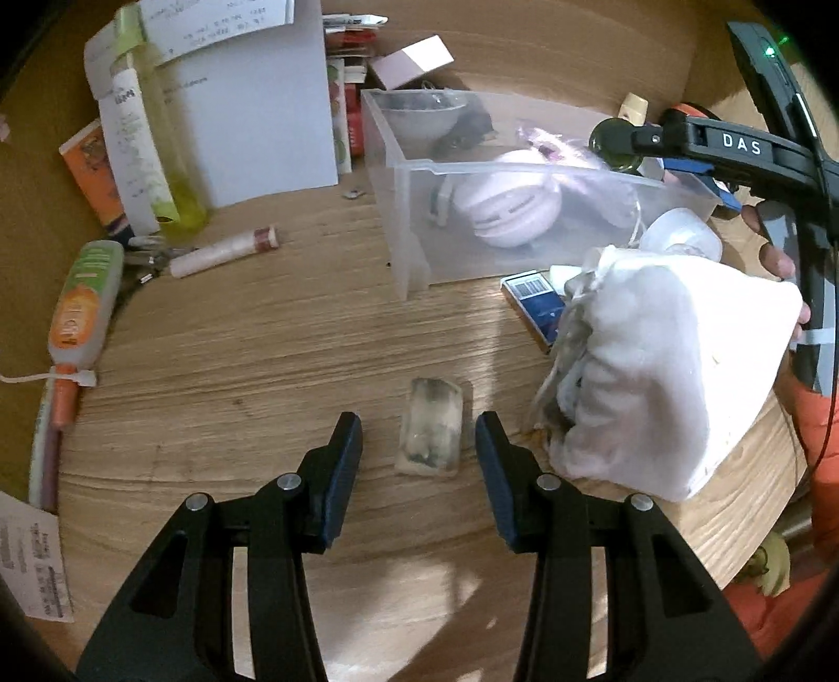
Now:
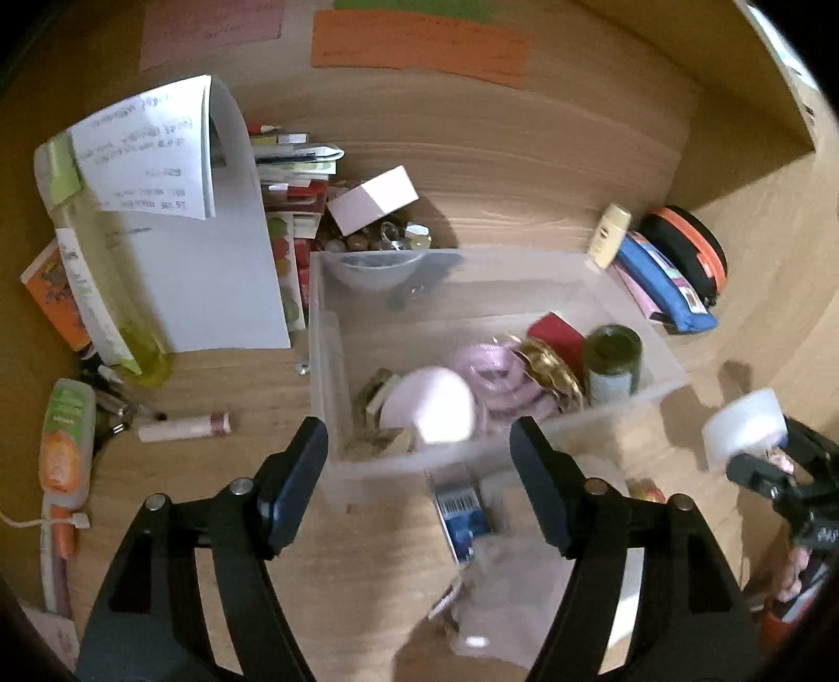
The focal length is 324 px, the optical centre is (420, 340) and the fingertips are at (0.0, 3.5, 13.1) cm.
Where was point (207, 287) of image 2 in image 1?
[259, 125]
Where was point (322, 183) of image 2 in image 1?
[372, 34]
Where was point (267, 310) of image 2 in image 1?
[318, 142]
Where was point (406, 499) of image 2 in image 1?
[474, 284]
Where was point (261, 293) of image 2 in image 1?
[315, 125]
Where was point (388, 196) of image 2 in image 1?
[427, 58]
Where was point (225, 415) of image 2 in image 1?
[271, 229]
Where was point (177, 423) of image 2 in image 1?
[217, 244]
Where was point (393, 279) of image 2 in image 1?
[437, 127]
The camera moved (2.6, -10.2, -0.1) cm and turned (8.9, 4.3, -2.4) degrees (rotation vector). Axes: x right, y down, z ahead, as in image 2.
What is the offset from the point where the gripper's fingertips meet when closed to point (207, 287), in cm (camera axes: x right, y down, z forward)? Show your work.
Match in image 1: (259, 125)
Lens distortion: too large to triangulate
Estimated depth ≈ 20.1 cm
Right of the camera ≈ -15.8 cm
Down from the camera ≈ -4.0 cm
From the fingertips = (right, down, depth) - fingertips = (-15.8, -4.0, 20.1) - (0.0, 3.5, 13.1) = (-15.8, -7.5, 7.0) cm
Between the fingers? no
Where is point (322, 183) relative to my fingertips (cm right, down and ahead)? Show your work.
Match in image 1: (372, 34)
Lens distortion: too large to triangulate
Estimated depth ≈ 18.8 cm
Right of the camera ≈ -6.5 cm
Down from the camera ≈ -10.3 cm
From the fingertips = (right, down, depth) - fingertips = (-6.5, -10.3, 18.8) - (0.0, 3.5, 13.1) = (-6.5, -13.8, 5.7) cm
Between the fingers? no
